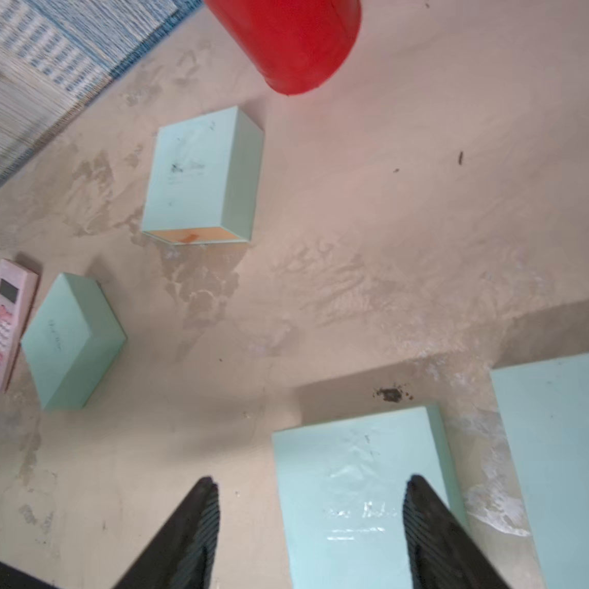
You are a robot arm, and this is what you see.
How far forward of the tool tip is the box at pixel (199, 204), along the tool axis, in inches? No need to be exact. Use a full sentence.
The approach-axis offset between the TCP and the box at pixel (199, 204) is 8in.
Can you see if the box at pixel (199, 204) is left of the fingertips?
Yes
